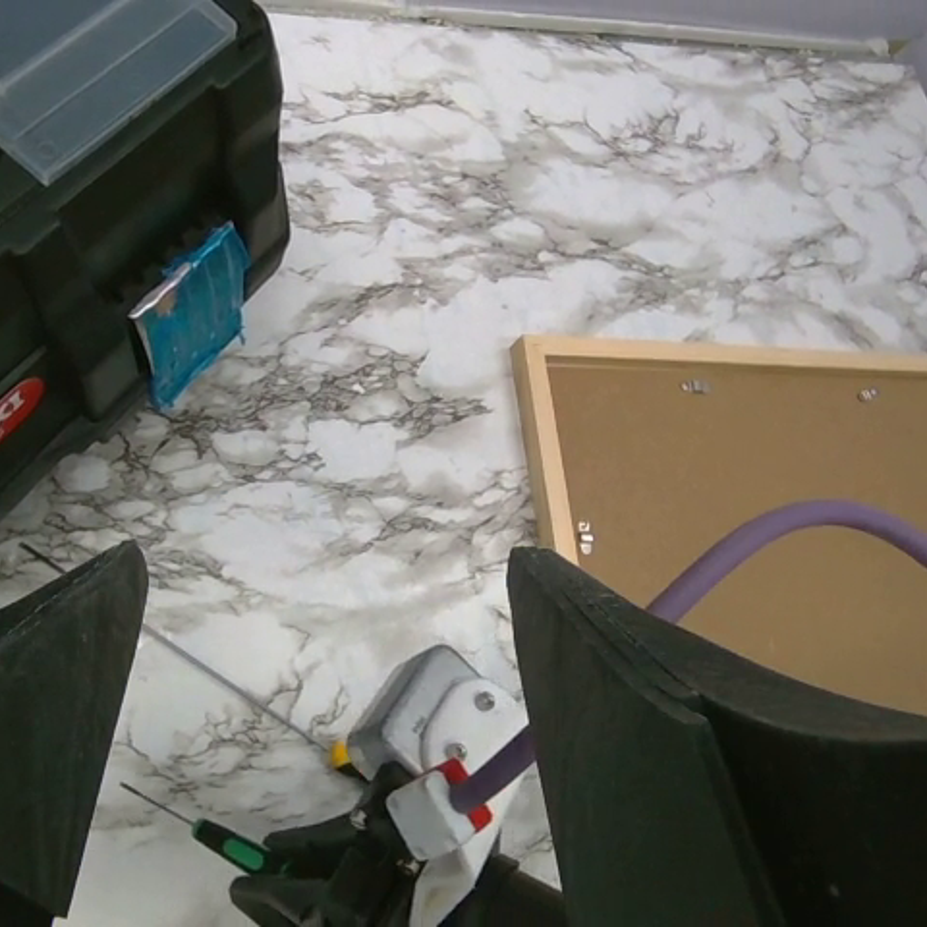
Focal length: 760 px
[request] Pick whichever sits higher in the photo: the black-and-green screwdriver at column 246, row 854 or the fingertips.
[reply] the fingertips
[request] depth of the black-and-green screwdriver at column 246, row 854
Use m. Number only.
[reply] 0.326
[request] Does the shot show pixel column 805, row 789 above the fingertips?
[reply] no
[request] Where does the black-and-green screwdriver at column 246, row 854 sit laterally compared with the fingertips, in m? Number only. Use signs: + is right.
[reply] -0.045
